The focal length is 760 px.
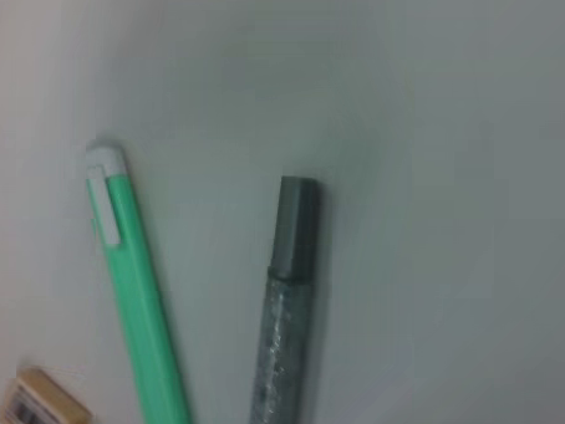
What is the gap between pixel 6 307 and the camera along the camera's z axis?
0.980ft

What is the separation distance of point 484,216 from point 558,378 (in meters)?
0.049

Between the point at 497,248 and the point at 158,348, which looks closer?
the point at 497,248

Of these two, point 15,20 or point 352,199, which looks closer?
point 352,199

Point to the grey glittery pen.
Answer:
[279,362]

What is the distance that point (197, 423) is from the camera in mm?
263

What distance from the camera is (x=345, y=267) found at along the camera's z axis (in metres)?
0.242

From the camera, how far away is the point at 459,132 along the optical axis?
0.750ft

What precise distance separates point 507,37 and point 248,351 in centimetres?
12.8

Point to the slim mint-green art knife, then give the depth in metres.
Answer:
(146, 323), 0.260 metres

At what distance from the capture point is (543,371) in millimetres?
219

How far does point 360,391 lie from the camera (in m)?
0.240

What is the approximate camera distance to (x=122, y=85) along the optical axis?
27.8 centimetres

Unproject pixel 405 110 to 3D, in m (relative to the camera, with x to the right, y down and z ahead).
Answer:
(0.038, -0.031, 0.235)

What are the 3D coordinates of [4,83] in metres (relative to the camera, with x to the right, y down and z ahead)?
(-0.112, -0.052, 0.301)

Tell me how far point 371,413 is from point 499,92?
0.343ft

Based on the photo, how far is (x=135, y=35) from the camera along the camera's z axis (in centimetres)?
27.6

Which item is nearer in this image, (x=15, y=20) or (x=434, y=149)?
(x=434, y=149)

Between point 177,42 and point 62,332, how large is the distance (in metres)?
0.118
